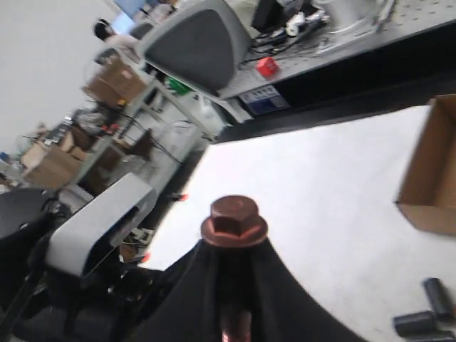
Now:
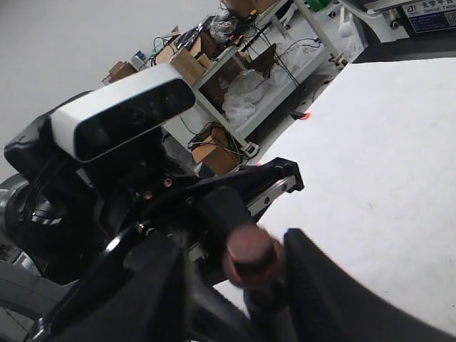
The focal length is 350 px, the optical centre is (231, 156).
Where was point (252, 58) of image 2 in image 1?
[130, 144]
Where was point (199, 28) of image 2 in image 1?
[68, 123]
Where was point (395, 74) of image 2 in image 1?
[245, 150]
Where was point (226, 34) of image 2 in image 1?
[97, 125]
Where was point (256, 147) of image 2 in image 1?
[151, 232]
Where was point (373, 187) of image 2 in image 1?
hidden
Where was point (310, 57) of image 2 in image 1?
[185, 136]
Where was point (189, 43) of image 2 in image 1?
[59, 139]
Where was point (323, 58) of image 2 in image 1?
[196, 136]
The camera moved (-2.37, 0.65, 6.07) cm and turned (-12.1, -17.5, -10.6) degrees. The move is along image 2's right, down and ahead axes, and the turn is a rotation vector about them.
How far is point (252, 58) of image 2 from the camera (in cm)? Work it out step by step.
Same point in image 1: (130, 144)
Lens distortion: small
Without the rotation = (130, 144) rotated by (12.1, 17.5, 10.6) degrees = (249, 61)
Shift in x = 249 - 252 = -3 px, too small to triangulate
Estimated depth ≈ 285.8 cm
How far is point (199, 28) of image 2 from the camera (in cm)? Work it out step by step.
Same point in image 1: (68, 123)
Lens distortion: small
Without the rotation = (68, 123) rotated by (12.1, 17.5, 10.6) degrees = (195, 33)
Shift in y = 33 - 28 = 5 px, too small to triangulate
Estimated depth ≈ 236.3 cm
